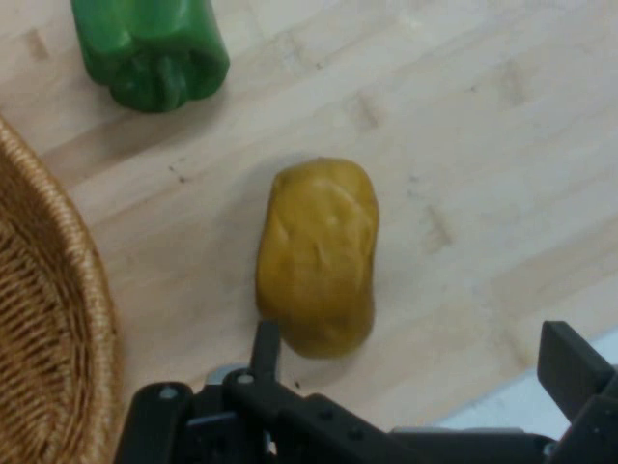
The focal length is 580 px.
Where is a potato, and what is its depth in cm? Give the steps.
Position in the image: (318, 255)
Edges: (311, 358), (322, 157)
Size in pixels = √((322 - 311)² + (358 - 157)²) = 201 px
Real size ≈ 9.2 cm
Distance = focal length × real size / size in pixels = 580 × 9.2 / 201 = 26.5 cm
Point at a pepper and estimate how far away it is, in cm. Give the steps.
Position in the image: (151, 49)
Edges: (82, 56), (228, 56)
Size in pixels = 228 - 82 = 146 px
Real size ≈ 6.6 cm
Distance = focal length × real size / size in pixels = 580 × 6.6 / 146 = 26.2 cm
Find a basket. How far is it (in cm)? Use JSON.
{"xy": [48, 330], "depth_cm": 29.8}
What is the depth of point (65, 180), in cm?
31.3
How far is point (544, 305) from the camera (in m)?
0.291
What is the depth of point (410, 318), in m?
0.293
